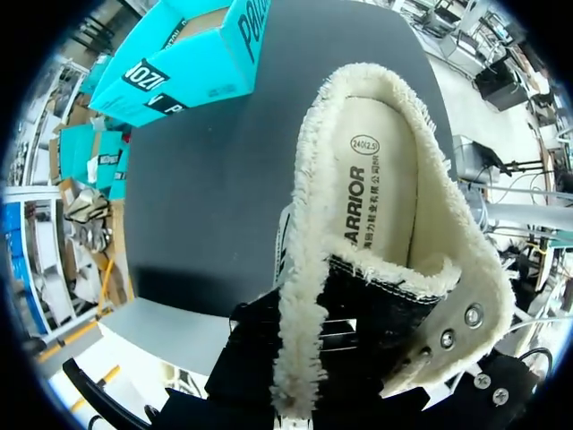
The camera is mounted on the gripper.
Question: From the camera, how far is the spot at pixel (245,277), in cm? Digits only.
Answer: 28.4

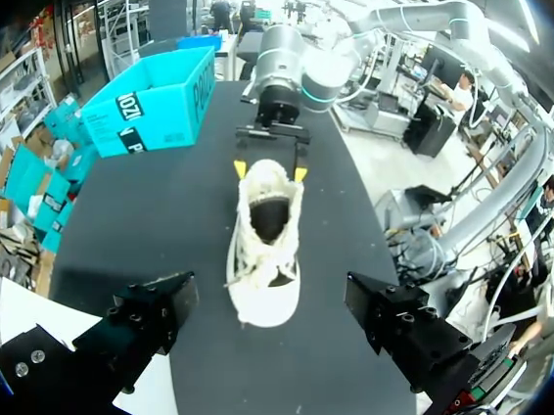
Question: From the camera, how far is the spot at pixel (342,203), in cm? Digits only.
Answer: 39.9

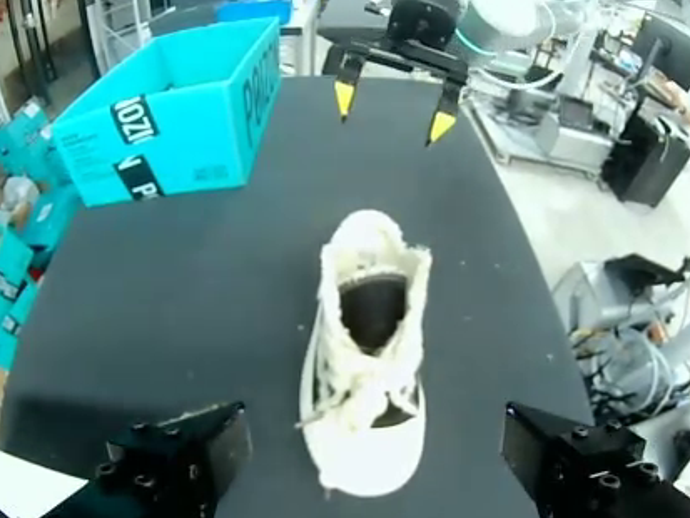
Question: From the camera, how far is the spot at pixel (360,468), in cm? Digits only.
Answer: 21.8

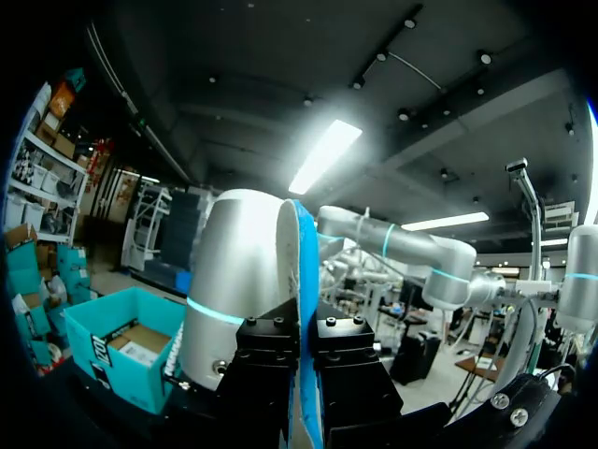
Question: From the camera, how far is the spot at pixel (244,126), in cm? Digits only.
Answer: 260.9

